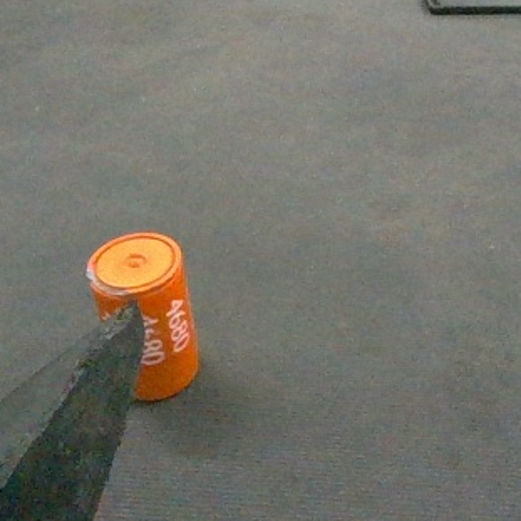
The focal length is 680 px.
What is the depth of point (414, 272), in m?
0.459
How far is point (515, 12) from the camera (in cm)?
98.3
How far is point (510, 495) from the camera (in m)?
0.319
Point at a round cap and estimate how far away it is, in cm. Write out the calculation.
Location: (138, 262)
Edges: (89, 263), (178, 263)
Size in pixels = 178 − 89 = 89 px
True size ≈ 4.4 cm
Depth = focal length × true size ÷ size in pixels = 680 × 4.4 ÷ 89 = 33.6 cm
